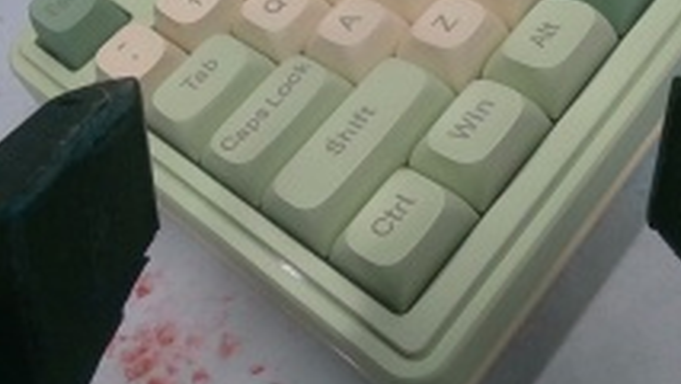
real distance the spot at pixel (135, 136) to the keyboard near (442, 84): 0.061 meters.
the keyboard near (442, 84) distance to camera: 0.135 meters.
range to the spot at pixel (334, 216): 0.127 meters.
the spot at pixel (257, 360) → the spot at pixel (497, 68) length: 0.077 meters.
the spot at pixel (497, 68) distance to camera: 0.133 meters.
the spot at pixel (257, 360) distance to camera: 0.148 meters.
